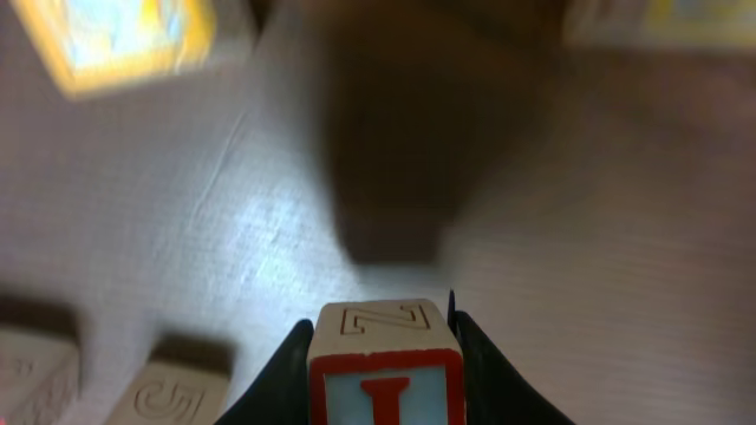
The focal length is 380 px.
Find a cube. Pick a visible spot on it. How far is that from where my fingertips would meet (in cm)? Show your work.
Where the fingertips would meet: at (373, 351), depth ~ 9.5 cm
Cube: at (384, 355), depth ~ 7.0 cm
Forward = object depth - fingertip depth = 7.0 - 9.5 = -2.5 cm
Right of the fingertips ~ 0.2 cm
Down from the fingertips ~ -0.8 cm
Straight-line distance = sqrt(forward**2 + right**2 + down**2) = sqrt((-2.5)**2 + 0.2**2 + (-0.8)**2) = 2.6 cm
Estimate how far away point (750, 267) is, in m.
0.127
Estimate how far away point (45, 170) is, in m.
0.106
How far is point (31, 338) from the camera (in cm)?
12.6
